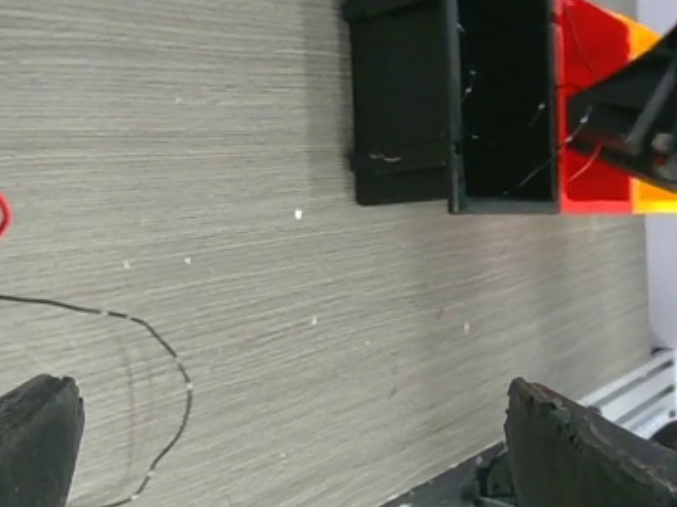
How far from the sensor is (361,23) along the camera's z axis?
0.445 meters

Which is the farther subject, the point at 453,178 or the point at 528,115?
the point at 528,115

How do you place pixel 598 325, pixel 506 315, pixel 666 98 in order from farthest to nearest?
pixel 598 325
pixel 506 315
pixel 666 98

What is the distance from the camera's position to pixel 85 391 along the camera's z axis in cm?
32.1

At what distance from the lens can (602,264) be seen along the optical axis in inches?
28.39

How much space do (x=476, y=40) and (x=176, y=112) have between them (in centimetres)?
24.2

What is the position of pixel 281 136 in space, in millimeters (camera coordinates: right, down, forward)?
(-32, -64, 412)

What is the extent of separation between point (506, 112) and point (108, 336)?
302mm

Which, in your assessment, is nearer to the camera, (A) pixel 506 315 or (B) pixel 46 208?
(B) pixel 46 208

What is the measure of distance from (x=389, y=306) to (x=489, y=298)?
0.401ft

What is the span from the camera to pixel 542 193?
0.479 meters

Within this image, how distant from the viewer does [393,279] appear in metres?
0.483

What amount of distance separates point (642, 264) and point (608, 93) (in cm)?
34.8

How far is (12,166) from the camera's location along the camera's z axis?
0.300 metres

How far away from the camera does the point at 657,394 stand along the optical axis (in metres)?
0.827

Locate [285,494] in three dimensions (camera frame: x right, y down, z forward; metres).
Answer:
(-0.030, 0.136, 0.409)

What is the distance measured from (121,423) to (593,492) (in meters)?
0.270

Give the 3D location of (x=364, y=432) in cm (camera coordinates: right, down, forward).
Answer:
(1.6, 11.3, 46.0)

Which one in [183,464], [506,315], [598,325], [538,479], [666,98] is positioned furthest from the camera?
[598,325]

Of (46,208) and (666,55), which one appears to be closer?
(46,208)

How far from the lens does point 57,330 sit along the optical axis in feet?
1.023

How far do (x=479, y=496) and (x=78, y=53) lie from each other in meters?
0.417

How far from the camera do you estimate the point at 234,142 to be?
0.387 m
